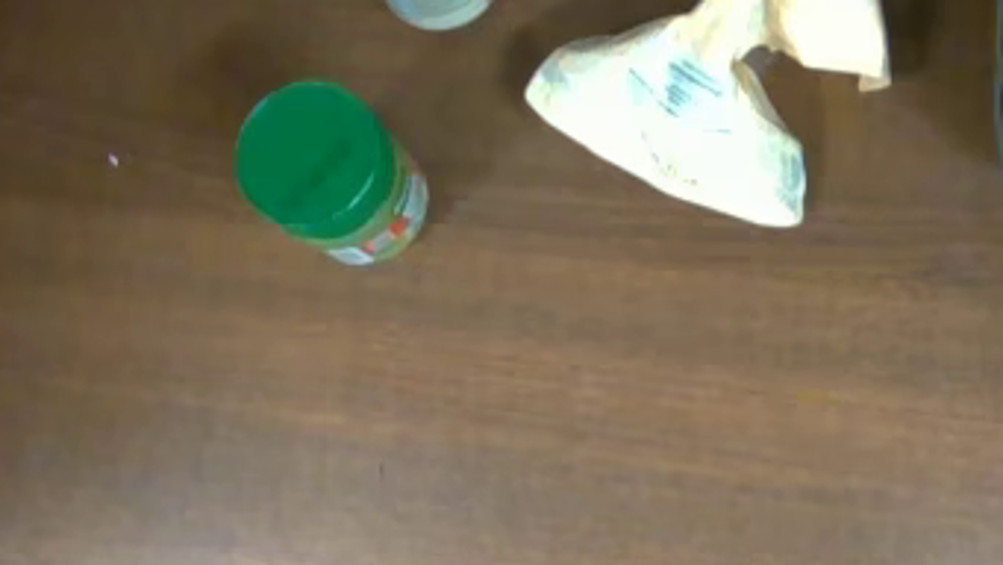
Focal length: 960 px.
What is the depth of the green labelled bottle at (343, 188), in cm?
44.7
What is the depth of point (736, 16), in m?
0.413
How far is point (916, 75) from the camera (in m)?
0.465
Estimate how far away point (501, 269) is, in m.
0.480
